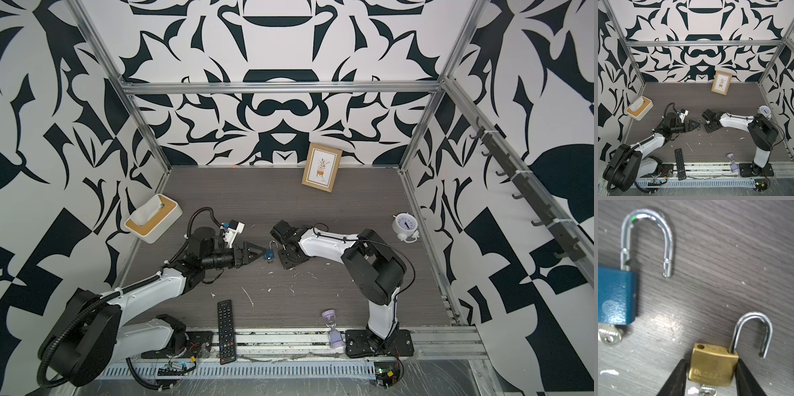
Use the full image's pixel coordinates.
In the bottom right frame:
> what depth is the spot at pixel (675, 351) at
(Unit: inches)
4 inches
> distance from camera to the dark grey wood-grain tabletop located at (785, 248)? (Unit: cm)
7 centimeters
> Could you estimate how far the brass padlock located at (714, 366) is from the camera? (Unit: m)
0.08 meters
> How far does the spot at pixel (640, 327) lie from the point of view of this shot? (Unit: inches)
4 inches
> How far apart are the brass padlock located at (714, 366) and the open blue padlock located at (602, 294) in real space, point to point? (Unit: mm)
88 millimeters
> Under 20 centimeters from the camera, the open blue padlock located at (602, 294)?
yes
